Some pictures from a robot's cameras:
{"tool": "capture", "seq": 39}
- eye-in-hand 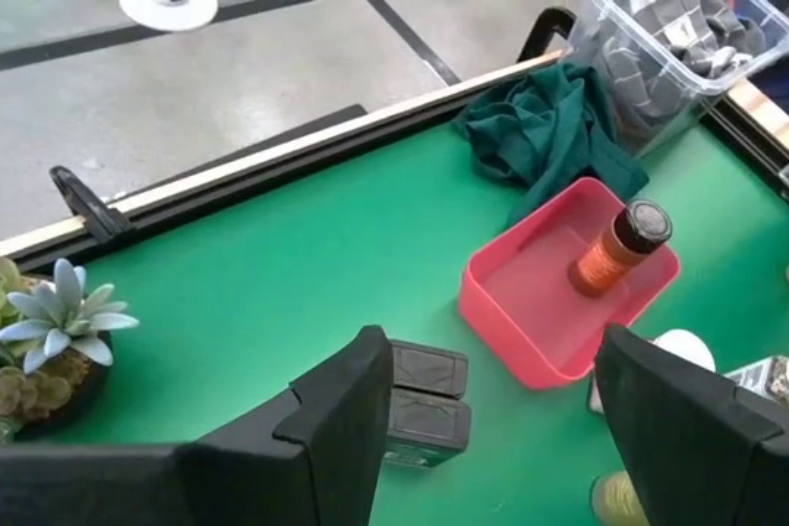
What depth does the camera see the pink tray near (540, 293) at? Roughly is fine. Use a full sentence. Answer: Along the camera's viewing axis, the pink tray near (540, 293) is 46 cm out.
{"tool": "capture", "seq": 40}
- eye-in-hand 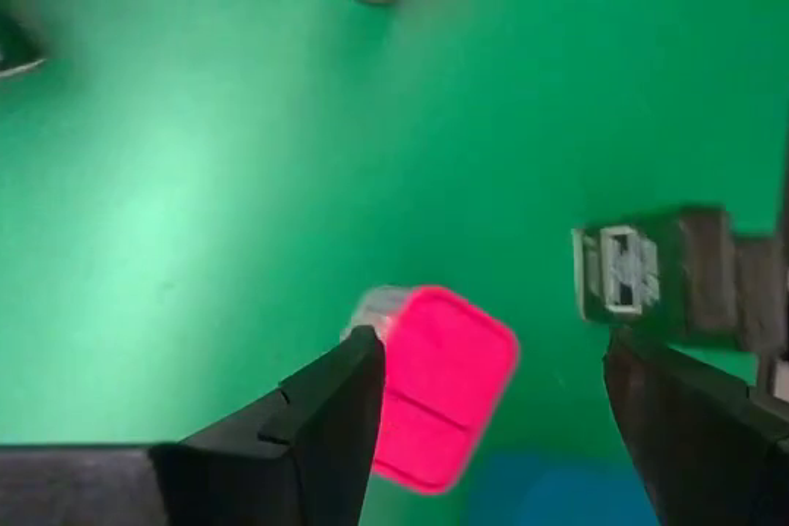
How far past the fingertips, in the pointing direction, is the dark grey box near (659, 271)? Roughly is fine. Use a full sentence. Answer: To be level with the dark grey box near (659, 271), the gripper must still advance 11 cm.
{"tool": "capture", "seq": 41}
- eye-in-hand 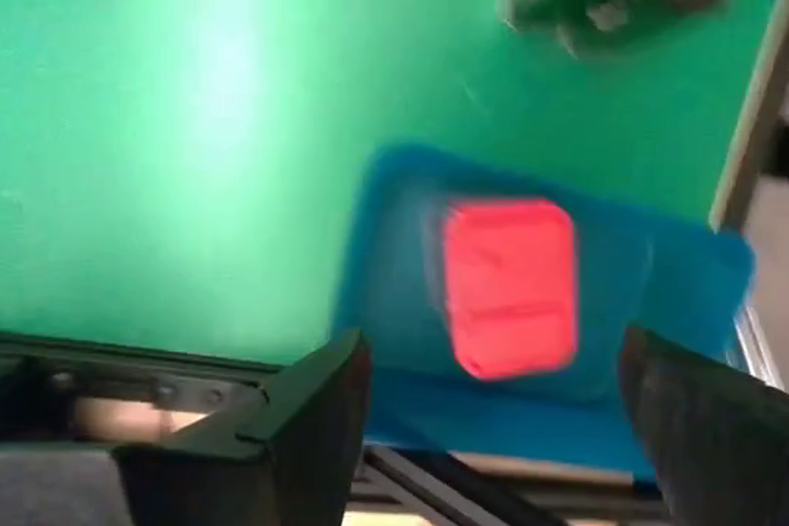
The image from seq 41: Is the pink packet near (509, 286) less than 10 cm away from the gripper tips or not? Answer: Yes
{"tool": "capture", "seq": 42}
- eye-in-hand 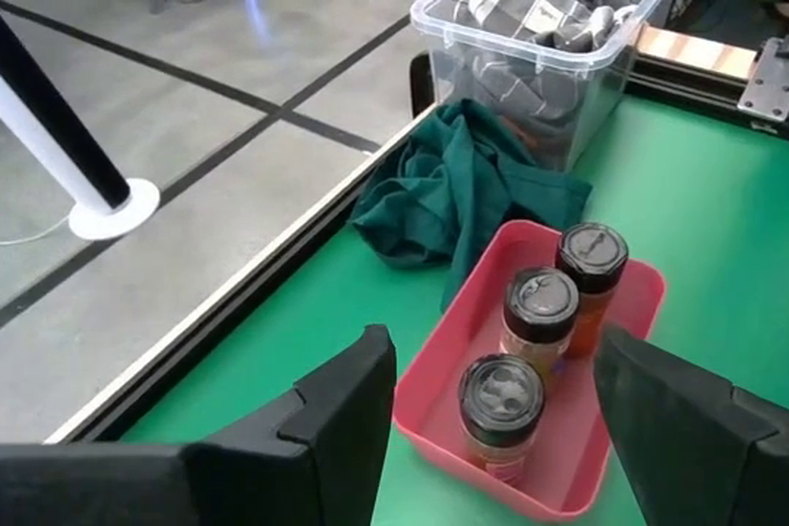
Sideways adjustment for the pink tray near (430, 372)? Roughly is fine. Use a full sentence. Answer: The left-right offset of the pink tray near (430, 372) with respect to the end effector is 2 cm to the left.
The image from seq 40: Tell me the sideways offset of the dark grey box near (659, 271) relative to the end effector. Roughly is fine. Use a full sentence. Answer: To be in line with the dark grey box near (659, 271), the fingertips should slide 9 cm to the right.
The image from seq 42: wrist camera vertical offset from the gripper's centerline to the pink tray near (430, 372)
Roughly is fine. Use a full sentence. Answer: From the hand camera's perspective, the pink tray near (430, 372) is offset from the gripper centerline by 12 cm down.
